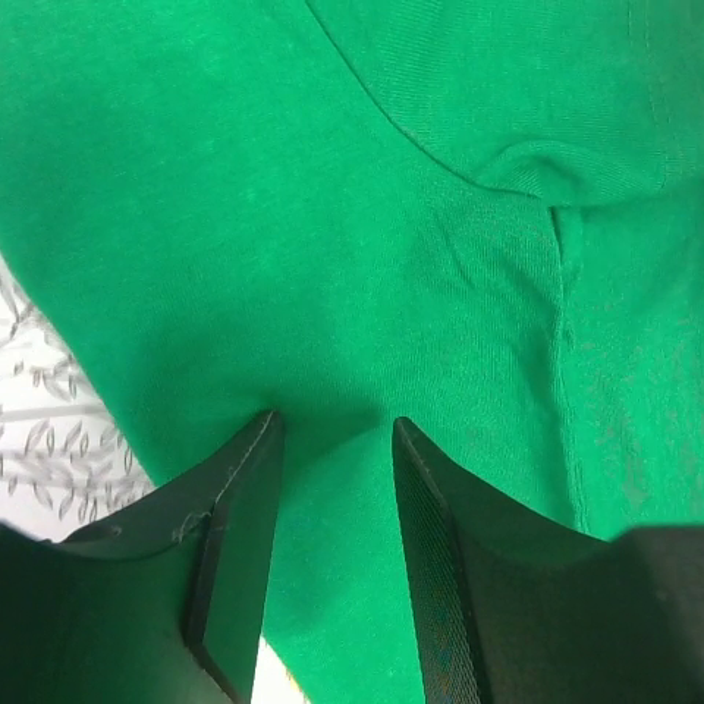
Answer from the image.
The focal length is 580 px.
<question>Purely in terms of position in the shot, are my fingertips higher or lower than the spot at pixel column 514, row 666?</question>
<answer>higher</answer>
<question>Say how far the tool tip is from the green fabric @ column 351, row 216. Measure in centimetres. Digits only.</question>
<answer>5.3</answer>
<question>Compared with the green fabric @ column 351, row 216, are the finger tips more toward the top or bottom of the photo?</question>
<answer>bottom</answer>
